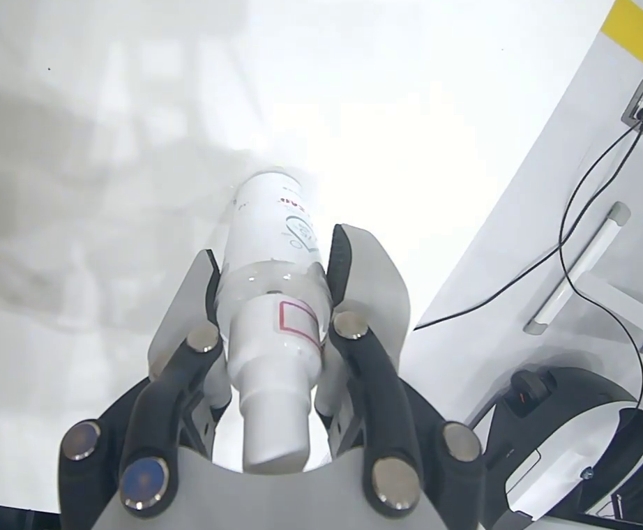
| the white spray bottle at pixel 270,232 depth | 11.4 cm. |
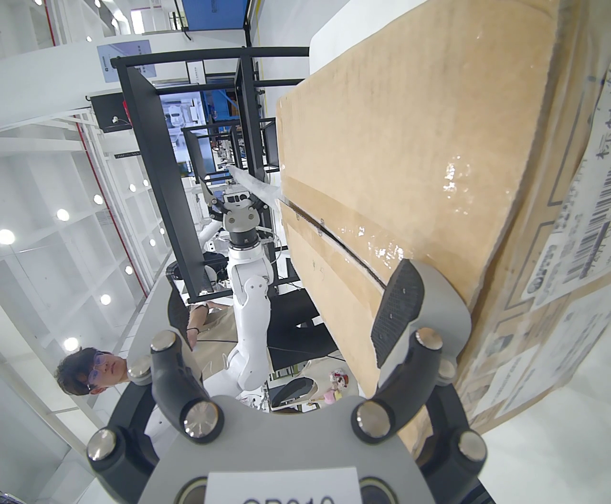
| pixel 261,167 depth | 74.6 cm. |
